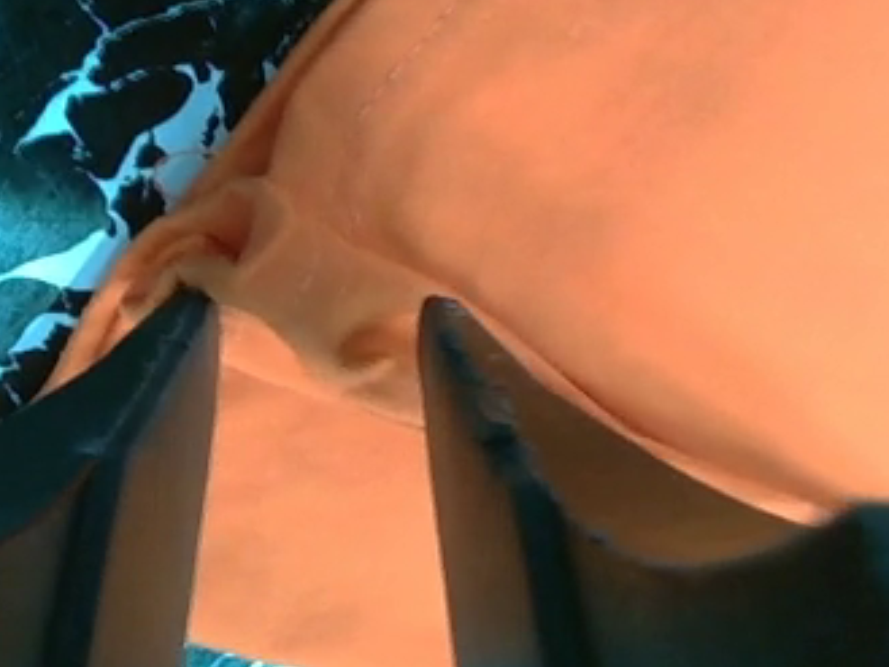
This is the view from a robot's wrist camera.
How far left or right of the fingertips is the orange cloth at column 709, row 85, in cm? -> Around 6.6 centimetres right.
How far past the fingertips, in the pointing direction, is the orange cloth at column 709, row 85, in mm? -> Around 48 millimetres forward.
